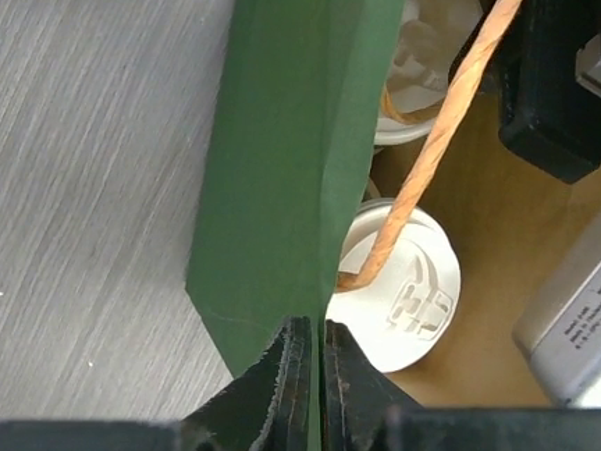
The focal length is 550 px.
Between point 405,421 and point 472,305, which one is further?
point 472,305

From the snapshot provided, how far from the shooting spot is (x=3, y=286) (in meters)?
0.356

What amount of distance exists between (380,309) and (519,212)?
0.268 feet

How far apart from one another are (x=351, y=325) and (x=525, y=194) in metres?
0.105

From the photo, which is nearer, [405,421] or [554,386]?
[405,421]

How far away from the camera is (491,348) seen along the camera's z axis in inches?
9.56

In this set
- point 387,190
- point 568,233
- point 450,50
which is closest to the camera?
point 568,233

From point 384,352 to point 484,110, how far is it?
0.147m

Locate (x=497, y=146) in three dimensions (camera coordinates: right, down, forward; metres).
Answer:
(0.105, -0.042, 0.288)

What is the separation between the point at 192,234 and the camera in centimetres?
37.9

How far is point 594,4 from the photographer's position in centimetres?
13.2

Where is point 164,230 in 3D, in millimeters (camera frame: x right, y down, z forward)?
(-91, 4, 374)

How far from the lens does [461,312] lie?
273mm

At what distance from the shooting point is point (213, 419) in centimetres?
7.8

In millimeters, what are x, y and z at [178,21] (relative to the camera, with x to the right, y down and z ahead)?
(-77, -130, 361)

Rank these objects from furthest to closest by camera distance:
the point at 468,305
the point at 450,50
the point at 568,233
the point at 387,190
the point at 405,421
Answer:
the point at 387,190
the point at 468,305
the point at 450,50
the point at 568,233
the point at 405,421

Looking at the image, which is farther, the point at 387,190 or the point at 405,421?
the point at 387,190

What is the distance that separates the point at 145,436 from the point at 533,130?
11.0 centimetres

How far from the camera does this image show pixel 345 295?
0.256m

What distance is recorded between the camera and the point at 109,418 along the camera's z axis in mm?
380

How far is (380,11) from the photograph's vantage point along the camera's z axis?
14.1cm

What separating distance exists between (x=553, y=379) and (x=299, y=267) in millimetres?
83
